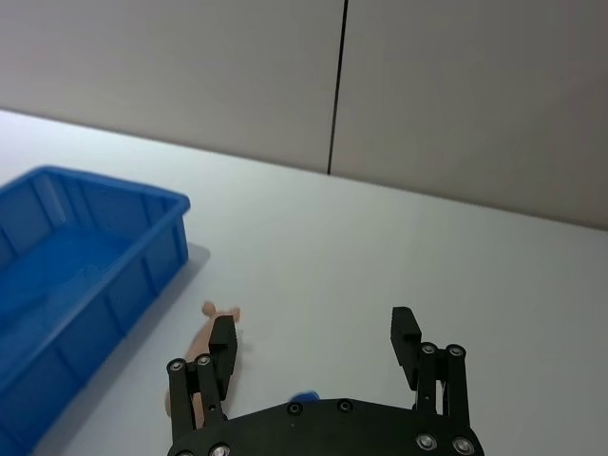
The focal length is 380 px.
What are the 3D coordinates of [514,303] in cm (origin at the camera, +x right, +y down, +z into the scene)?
(20.9, 7.4, 36.5)

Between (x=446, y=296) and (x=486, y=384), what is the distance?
0.092 meters

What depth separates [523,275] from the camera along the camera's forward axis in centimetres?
39.8

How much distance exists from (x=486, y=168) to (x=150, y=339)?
0.430m

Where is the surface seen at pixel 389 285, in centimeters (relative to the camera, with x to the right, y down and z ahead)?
(8.8, 5.7, 37.7)

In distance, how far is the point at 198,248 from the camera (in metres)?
0.405

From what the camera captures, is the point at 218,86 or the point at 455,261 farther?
the point at 218,86

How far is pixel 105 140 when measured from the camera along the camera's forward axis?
0.588 meters

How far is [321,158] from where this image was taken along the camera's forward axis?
21.18 inches

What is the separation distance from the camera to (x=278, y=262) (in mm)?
396

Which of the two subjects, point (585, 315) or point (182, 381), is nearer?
point (182, 381)

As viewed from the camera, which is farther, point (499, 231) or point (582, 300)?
point (499, 231)

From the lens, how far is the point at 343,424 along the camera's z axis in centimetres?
10.5

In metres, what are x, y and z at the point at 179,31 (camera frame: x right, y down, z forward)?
(-0.163, -0.261, 0.491)

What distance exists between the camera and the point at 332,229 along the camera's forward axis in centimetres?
44.4

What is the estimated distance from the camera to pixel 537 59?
0.389 m

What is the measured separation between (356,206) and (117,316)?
0.991 ft

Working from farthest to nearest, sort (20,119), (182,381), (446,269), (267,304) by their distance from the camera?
(20,119), (446,269), (267,304), (182,381)

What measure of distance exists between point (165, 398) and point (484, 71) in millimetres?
447

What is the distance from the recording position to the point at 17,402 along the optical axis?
0.712ft

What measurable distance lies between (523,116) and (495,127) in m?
0.031

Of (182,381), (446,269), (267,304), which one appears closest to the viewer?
(182,381)

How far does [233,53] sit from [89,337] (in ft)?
1.260
